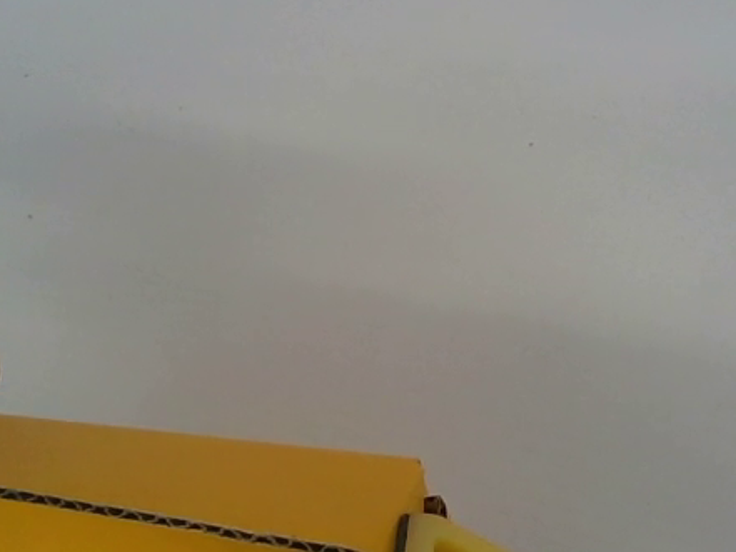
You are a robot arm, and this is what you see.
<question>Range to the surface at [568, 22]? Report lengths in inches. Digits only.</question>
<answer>12.0</answer>
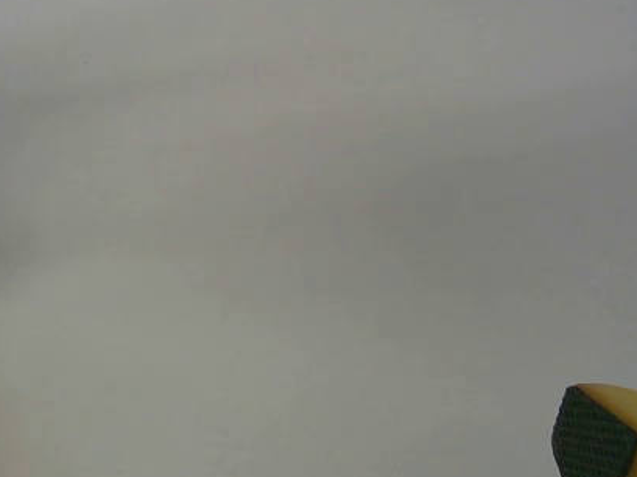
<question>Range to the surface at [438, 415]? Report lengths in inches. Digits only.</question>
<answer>9.9</answer>
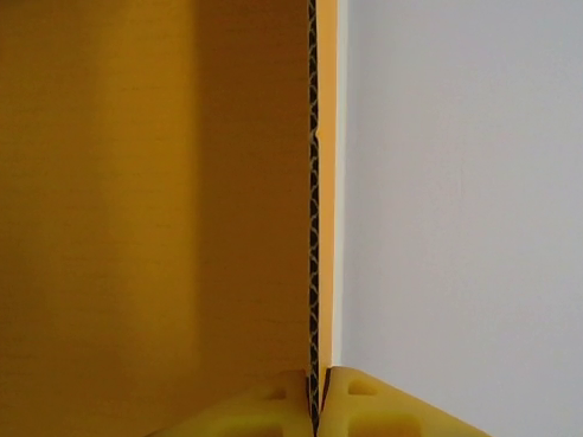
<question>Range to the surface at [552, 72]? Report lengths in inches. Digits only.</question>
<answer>16.3</answer>
